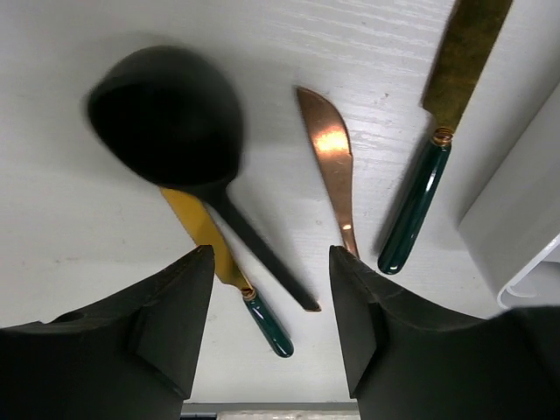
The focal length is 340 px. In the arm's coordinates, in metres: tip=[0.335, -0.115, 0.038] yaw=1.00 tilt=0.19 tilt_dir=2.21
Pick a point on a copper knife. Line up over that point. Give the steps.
Copper knife: pixel (331, 163)
Where the gripper would land: (267, 217)
Gap right in the image ~ 0.029 m
Gap up in the image ~ 0.031 m
Image right, in the arm's axes = (cos(yaw), sin(yaw)) = (cos(1.00), sin(1.00)) = (0.540, 0.841)
Image up, in the arm's axes = (-sin(yaw), cos(yaw)) = (-0.841, 0.540)
Move = gap right * image right + gap up * image up = 0.029 * (0.540, 0.841) + 0.031 * (-0.841, 0.540) = (-0.010, 0.041) m
New position = tip + move = (0.335, -0.115) + (-0.010, 0.041) = (0.325, -0.074) m
Length of the move = sqrt((-0.010)**2 + 0.041**2) = 0.042 m
Lined up to begin with (within 0.02 m)? 0.042 >= 0.02, so no
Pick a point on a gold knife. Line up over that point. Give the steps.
Gold knife: pixel (205, 232)
Where the gripper would land: (267, 217)
Gap right in the image ~ -0.031 m
Gap up in the image ~ -0.007 m
Image right, in the arm's axes = (cos(yaw), sin(yaw)) = (cos(1.00), sin(1.00)) = (0.540, 0.841)
Image up, in the arm's axes = (-sin(yaw), cos(yaw)) = (-0.841, 0.540)
Move = gap right * image right + gap up * image up = -0.031 * (0.540, 0.841) + (-0.007) * (-0.841, 0.540) = (-0.011, -0.030) m
New position = tip + move = (0.335, -0.115) + (-0.011, -0.030) = (0.324, -0.145) m
Length of the move = sqrt((-0.011)**2 + (-0.030)**2) = 0.032 m
Lined up to begin with (within 0.02 m)? 0.032 >= 0.02, so no
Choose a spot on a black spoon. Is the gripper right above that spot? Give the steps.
Black spoon: pixel (167, 114)
Where the gripper would land: (267, 217)
Gap right in the image ~ -0.029 m
Gap up in the image ~ 0.066 m
Image right, in the arm's axes = (cos(yaw), sin(yaw)) = (cos(1.00), sin(1.00)) = (0.540, 0.841)
Image up, in the arm's axes = (-sin(yaw), cos(yaw)) = (-0.841, 0.540)
Move = gap right * image right + gap up * image up = -0.029 * (0.540, 0.841) + 0.066 * (-0.841, 0.540) = (-0.071, 0.011) m
New position = tip + move = (0.335, -0.115) + (-0.071, 0.011) = (0.264, -0.104) m
Length of the move = sqrt((-0.071)**2 + 0.011**2) = 0.072 m
Lined up (within 0.02 m)? 0.072 >= 0.02, so no
